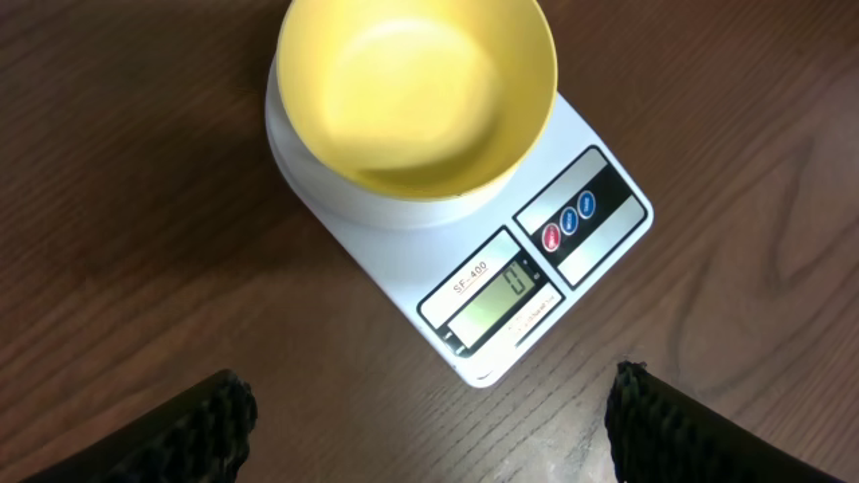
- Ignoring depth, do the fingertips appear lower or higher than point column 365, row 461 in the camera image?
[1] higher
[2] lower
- 1
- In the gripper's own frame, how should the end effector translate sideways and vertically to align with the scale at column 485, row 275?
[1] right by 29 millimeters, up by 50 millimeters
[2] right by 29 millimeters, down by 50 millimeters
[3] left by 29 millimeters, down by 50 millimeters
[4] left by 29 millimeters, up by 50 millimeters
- 2
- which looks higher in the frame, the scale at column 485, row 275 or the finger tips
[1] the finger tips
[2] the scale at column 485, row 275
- 2
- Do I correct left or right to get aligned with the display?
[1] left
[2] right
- 2
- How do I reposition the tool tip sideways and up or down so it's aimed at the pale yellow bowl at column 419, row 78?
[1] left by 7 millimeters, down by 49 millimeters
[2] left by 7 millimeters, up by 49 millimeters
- 2
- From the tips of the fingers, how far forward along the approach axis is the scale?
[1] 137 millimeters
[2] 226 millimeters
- 1
